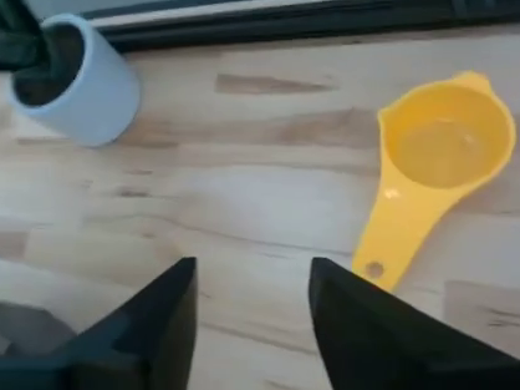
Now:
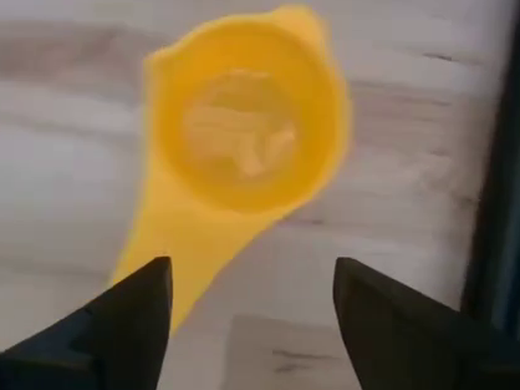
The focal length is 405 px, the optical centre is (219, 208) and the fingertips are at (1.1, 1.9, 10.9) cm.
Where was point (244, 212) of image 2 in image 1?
[444, 187]
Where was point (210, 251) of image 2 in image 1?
[422, 213]
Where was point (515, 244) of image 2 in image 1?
out of view
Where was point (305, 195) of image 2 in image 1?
[487, 175]
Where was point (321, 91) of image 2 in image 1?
[495, 115]
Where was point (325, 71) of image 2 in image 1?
[494, 103]
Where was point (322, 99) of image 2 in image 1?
[496, 120]
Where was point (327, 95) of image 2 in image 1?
[500, 116]
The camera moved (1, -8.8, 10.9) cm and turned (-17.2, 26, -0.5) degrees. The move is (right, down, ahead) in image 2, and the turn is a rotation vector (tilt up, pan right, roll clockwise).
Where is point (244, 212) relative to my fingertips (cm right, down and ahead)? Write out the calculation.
Same point in image 1: (444, 187)
Lens distortion: small
With the camera's turn undone = (444, 187) rotated by (17.2, -26, 0.5) degrees = (246, 70)
Shift in y = 70 - 212 = -142 px
Pixels from centre = 70 - 208 = -138 px
Depth = (focal length * move down - pixels from centre * move ahead) / shift = (405 * (-8.8) - (-138) * 10.9) / (-142) = (-3564 - (-1504.2)) / (-142) = -2059.8 / (-142) = 14.5 cm
Right of the camera = (x - centre x) * depth / focal length = (244 - 219) * 14.5 / 405 = 0.9 cm
Down from the camera = (y - centre y) * depth / focal length = (212 - 208) * 14.5 / 405 = 0.1 cm
Offset = (right, down, depth) - fingertips = (0.9, 0.1, 14.5) - (1.1, 1.9, 10.9) = (-0.2, -1.8, 3.6) cm
Between the fingers? no
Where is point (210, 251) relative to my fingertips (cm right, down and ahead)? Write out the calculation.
Same point in image 1: (422, 213)
Lens distortion: small
With the camera's turn undone = (422, 213) rotated by (17.2, -26, 0.5) degrees = (226, 93)
Shift in y = 93 - 251 = -158 px
Pixels from centre = 93 - 208 = -115 px
Depth = (focal length * move down - pixels from centre * move ahead) / shift = (405 * (-8.8) - (-115) * 10.9) / (-158) = (-3564 - (-1253.5)) / (-158) = -2310.5 / (-158) = 14.6 cm
Right of the camera = (x - centre x) * depth / focal length = (210 - 219) * 14.6 / 405 = -0.3 cm
Down from the camera = (y - centre y) * depth / focal length = (251 - 208) * 14.6 / 405 = 1.6 cm
Offset = (right, down, depth) - fingertips = (-0.3, 1.6, 14.6) - (1.1, 1.9, 10.9) = (-1.4, -0.3, 3.7) cm
Between the fingers? no
